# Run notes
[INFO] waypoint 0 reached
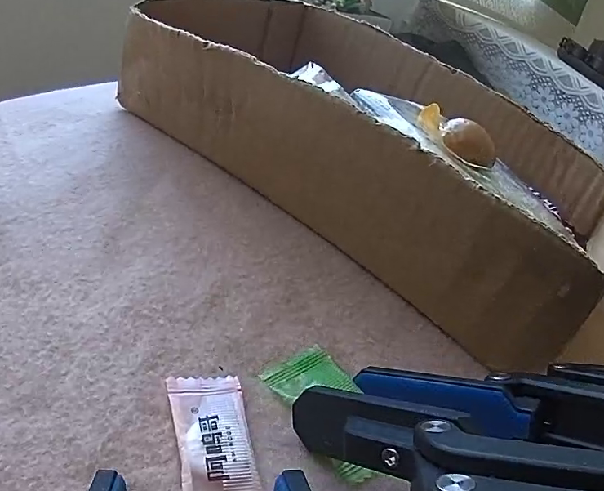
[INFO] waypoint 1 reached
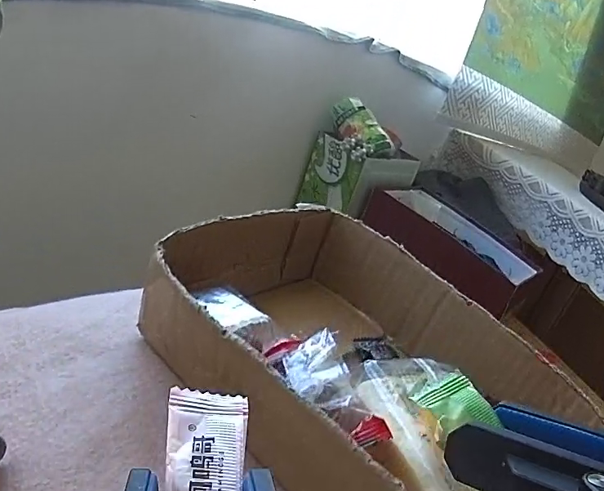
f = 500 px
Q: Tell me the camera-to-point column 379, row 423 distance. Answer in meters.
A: 0.215 m.
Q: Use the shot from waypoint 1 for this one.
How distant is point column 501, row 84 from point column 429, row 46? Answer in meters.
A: 0.249 m.
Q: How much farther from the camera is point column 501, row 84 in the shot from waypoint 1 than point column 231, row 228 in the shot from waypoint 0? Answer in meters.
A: 0.983 m.
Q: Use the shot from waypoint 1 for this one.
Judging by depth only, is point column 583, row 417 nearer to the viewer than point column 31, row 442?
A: No.
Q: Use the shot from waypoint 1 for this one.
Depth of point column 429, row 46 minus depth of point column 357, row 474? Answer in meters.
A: 0.897 m.
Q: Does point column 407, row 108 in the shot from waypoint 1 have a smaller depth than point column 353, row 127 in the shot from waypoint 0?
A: No.
